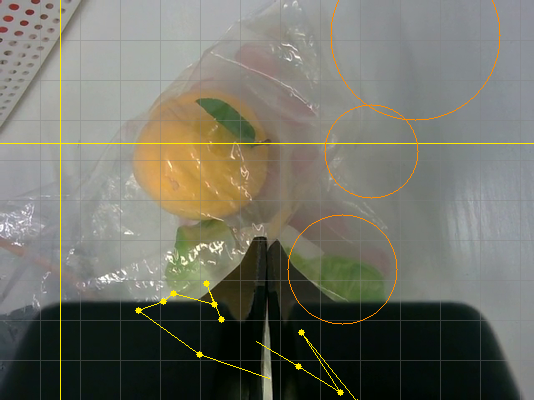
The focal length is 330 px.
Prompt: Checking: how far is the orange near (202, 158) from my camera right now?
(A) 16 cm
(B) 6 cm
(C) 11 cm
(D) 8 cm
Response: (A)

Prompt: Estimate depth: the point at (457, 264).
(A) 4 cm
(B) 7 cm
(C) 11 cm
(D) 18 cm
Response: (D)

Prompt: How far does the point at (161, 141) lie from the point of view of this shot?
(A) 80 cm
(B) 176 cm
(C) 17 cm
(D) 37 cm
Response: (C)

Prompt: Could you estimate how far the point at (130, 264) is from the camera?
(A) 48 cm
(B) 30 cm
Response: (B)

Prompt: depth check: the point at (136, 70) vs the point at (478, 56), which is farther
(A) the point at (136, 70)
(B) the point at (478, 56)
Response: (A)

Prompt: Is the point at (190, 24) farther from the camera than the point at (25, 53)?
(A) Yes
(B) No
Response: (B)

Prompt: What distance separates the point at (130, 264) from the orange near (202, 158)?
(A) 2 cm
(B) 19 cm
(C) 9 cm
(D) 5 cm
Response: (B)

